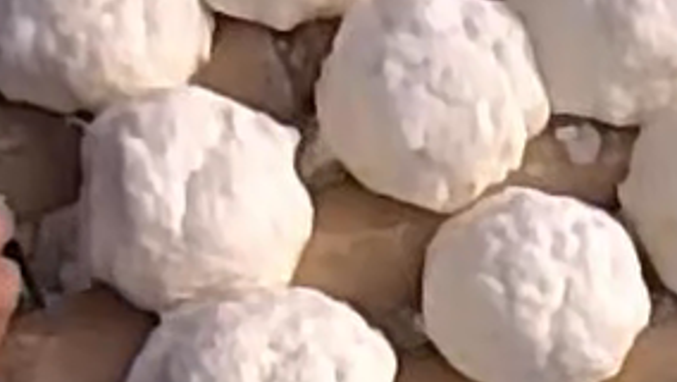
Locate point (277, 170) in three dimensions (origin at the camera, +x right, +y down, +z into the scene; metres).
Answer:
(-0.019, -0.006, 0.526)

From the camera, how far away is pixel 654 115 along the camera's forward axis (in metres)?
0.567

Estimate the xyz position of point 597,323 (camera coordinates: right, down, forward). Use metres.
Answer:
(0.081, 0.041, 0.512)

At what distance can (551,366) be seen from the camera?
513 millimetres

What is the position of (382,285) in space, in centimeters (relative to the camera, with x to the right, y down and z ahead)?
(1.5, 3.1, 54.8)

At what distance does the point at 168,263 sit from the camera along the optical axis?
1.676ft

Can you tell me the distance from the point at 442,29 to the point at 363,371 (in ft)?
0.380

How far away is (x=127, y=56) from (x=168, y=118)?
31 millimetres

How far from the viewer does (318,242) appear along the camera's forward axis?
54.6 centimetres

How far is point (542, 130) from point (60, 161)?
6.43 inches

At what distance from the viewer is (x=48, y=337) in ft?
1.752

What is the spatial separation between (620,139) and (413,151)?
85mm

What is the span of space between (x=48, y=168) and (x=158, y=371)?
0.098 meters

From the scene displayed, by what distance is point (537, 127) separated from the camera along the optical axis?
563 millimetres

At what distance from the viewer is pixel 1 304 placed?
0.487 m

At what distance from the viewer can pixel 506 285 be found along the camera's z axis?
0.506 m

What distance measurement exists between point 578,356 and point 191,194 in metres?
0.130

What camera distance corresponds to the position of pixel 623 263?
20.76 inches
